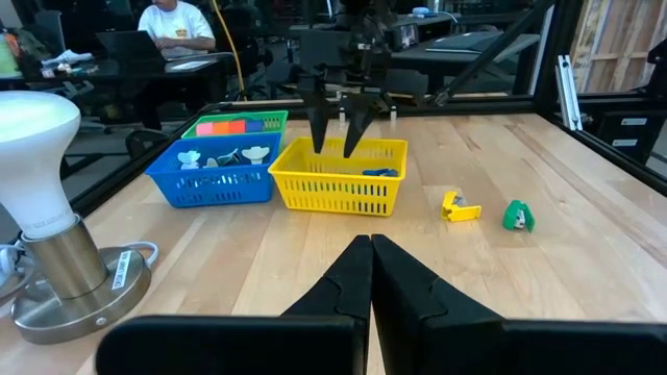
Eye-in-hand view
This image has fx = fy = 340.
Operator: Estimate depth: the person at pixel (178, 21).
Robot: approx. 2104mm
Operator: Estimate depth: the green basket at pixel (273, 119).
Robot: approx. 585mm
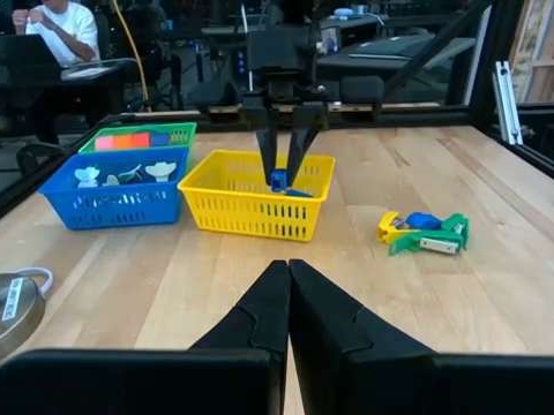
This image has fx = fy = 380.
Operator: Estimate depth: the green basket at pixel (180, 130).
Robot: approx. 577mm
Operator: Estimate depth: the seated person at pixel (62, 28).
Robot: approx. 2026mm
